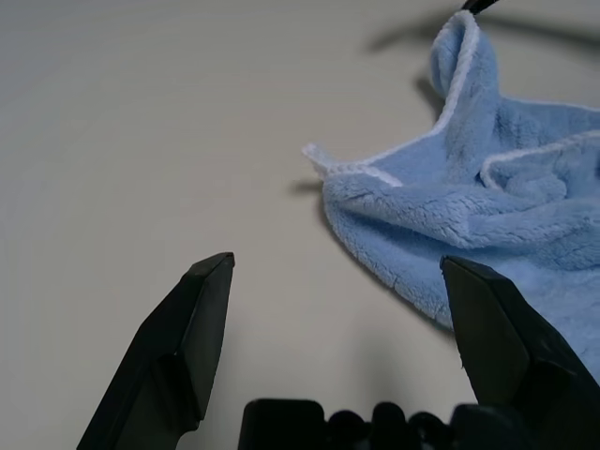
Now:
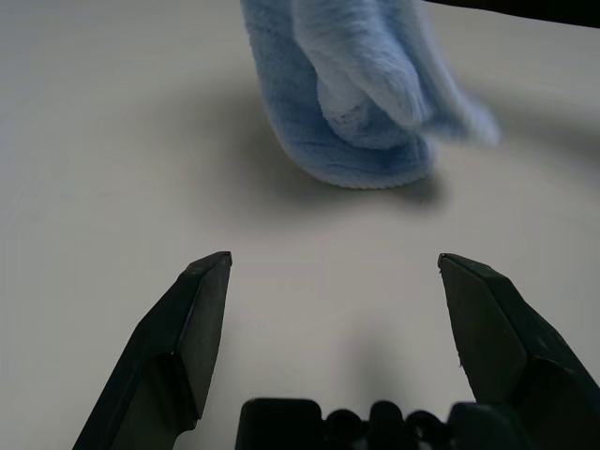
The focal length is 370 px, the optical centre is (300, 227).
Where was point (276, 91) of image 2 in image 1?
moved
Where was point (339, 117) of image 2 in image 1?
moved
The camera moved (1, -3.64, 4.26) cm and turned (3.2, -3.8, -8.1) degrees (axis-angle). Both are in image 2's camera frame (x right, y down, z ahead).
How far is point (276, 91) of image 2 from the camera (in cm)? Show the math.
Match in image 1: it moved, so can't triangulate
Depth ≈ 22.8 cm
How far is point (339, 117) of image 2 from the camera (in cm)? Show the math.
Match in image 1: it moved, so can't triangulate
Depth ≈ 23.3 cm
